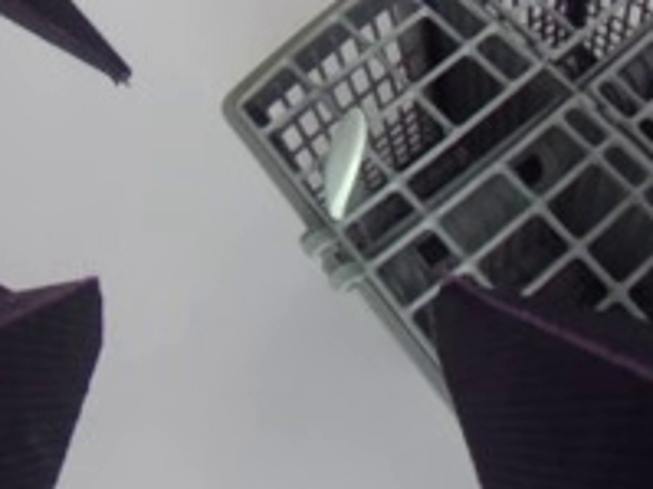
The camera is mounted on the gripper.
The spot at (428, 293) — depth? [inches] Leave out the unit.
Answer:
6.8
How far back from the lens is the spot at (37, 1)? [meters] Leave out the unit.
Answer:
0.142
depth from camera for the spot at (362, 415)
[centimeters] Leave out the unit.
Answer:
28.4
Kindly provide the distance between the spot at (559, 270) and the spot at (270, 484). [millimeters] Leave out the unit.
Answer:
163
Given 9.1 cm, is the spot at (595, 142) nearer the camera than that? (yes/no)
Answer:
no
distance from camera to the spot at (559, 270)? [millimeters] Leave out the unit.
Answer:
166
